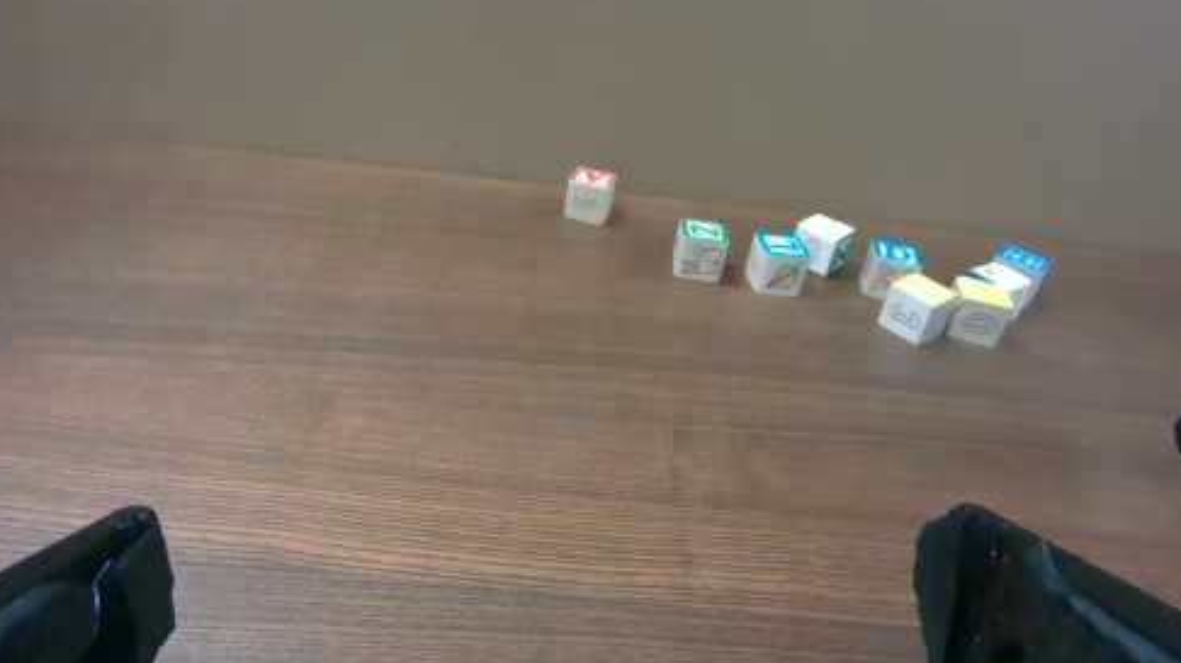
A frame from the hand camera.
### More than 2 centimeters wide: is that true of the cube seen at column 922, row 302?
Yes

